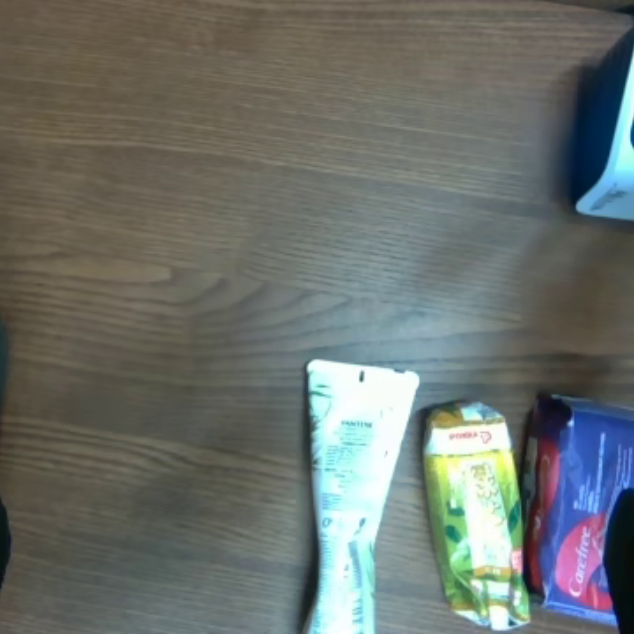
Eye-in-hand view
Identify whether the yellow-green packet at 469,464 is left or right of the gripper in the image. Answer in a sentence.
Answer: In the photo, the yellow-green packet at 469,464 is found to the right of the gripper.
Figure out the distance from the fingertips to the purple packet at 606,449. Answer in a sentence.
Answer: From the fingertips, the distance to the purple packet at 606,449 comes to 322 mm.
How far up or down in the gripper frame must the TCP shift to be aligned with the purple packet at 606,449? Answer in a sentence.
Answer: The gripper's vertical error to the purple packet at 606,449, expressed in its own frame, is 154 mm down.
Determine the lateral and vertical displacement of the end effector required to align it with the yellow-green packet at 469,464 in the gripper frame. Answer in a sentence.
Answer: The in-plane displacement from the gripper axis to the yellow-green packet at 469,464 amounts to 109 mm right and 171 mm down.
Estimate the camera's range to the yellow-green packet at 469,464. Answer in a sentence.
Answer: In camera coordinates, the yellow-green packet at 469,464 has a depth of 365 mm.
